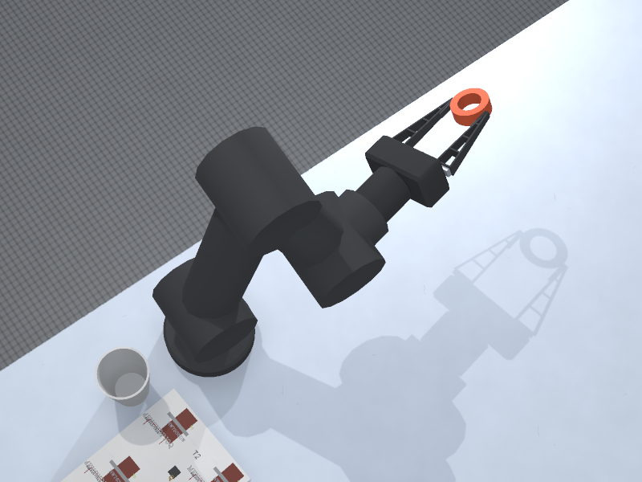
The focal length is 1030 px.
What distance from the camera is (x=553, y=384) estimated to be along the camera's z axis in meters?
1.486

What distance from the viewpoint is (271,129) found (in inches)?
91.84

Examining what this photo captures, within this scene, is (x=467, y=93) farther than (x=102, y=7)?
No

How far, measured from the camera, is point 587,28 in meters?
1.711

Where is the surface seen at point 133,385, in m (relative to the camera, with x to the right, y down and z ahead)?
(-0.266, 0.204, 1.456)

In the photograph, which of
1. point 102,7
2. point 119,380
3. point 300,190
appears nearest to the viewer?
point 300,190

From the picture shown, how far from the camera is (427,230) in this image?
1566mm

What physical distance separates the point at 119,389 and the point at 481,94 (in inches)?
25.44

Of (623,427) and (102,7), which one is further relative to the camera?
(102,7)

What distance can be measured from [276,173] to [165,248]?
1.150m

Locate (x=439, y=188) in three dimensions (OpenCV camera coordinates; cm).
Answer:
(14.9, -6.6, 128.8)

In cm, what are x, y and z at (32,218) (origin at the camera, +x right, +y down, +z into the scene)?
(-62.7, -5.0, 223.1)

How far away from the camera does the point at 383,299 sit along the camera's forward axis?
152.3 centimetres

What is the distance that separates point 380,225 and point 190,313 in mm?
275

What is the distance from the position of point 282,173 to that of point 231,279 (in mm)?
187

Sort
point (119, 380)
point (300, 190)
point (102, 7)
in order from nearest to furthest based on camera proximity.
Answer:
point (300, 190)
point (119, 380)
point (102, 7)

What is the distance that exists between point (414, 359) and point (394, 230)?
20.3 cm

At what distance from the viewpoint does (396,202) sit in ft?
4.206

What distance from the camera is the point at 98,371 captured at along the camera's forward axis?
1.376 meters

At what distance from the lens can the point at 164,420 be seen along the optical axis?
1.433 meters

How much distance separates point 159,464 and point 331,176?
1.659ft

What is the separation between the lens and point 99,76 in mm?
2364
